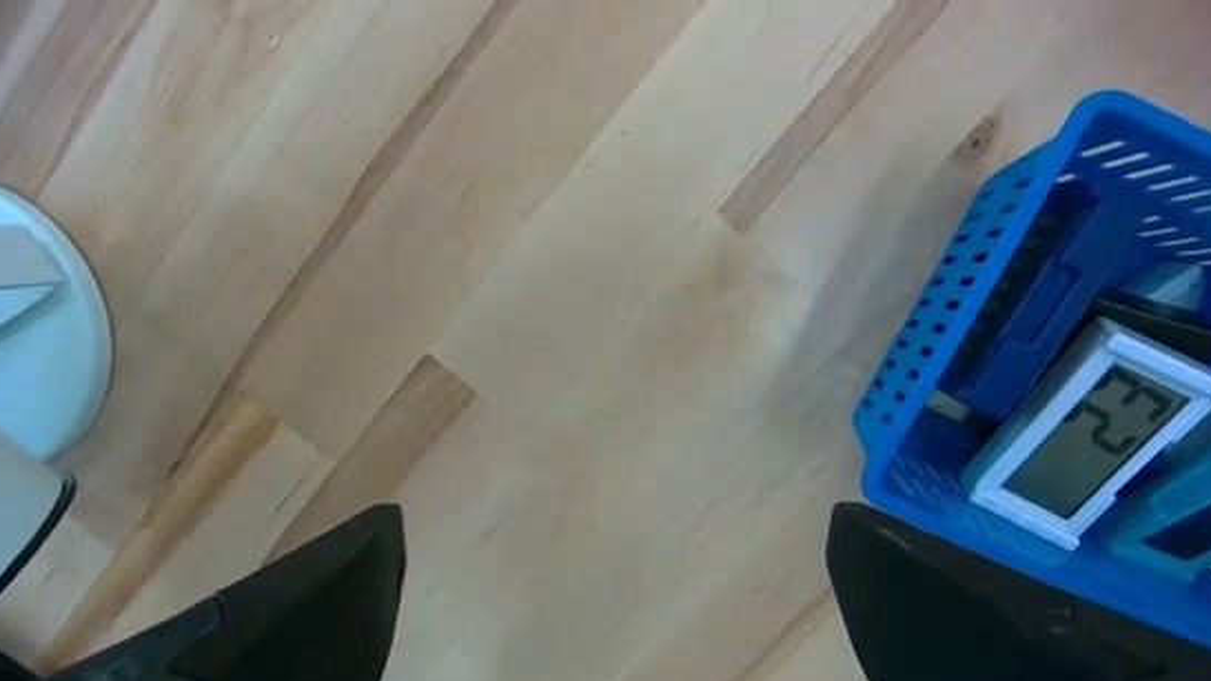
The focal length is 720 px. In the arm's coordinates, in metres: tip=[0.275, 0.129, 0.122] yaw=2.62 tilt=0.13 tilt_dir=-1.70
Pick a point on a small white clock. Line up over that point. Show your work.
Small white clock: pixel (1123, 395)
Where the gripper would land: (608, 370)
Offset right in the image ~ 0.142 m
Offset up in the image ~ 0.001 m
Image right, in the arm's axes = (cos(yaw), sin(yaw)) = (cos(2.62), sin(2.62)) = (-0.867, 0.498)
Image up, in the arm's axes = (-sin(yaw), cos(yaw)) = (-0.498, -0.867)
Move = offset right * image right + offset up * image up = 0.142 * (-0.867, 0.498) + 0.001 * (-0.498, -0.867) = (-0.124, 0.070) m
Target = tip + move = (0.275, 0.129) + (-0.124, 0.070) = (0.151, 0.199) m
Length of the move = sqrt((-0.124)**2 + 0.070**2) = 0.142 m
Already lined up (within 0.02 m)? 0.142 >= 0.02, so no
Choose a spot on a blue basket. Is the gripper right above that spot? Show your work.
Blue basket: pixel (1123, 140)
Where the gripper would land: (608, 370)
Offset right in the image ~ 0.126 m
Offset up in the image ~ 0.067 m
Image right, in the arm's axes = (cos(yaw), sin(yaw)) = (cos(2.62), sin(2.62)) = (-0.867, 0.498)
Image up, in the arm's axes = (-sin(yaw), cos(yaw)) = (-0.498, -0.867)
Move = offset right * image right + offset up * image up = 0.126 * (-0.867, 0.498) + 0.067 * (-0.498, -0.867) = (-0.143, 0.005) m
Target = tip + move = (0.275, 0.129) + (-0.143, 0.005) = (0.132, 0.134) m
Length of the move = sqrt((-0.143)**2 + 0.005**2) = 0.143 m
Lined up (within 0.02 m)? 0.143 >= 0.02, so no
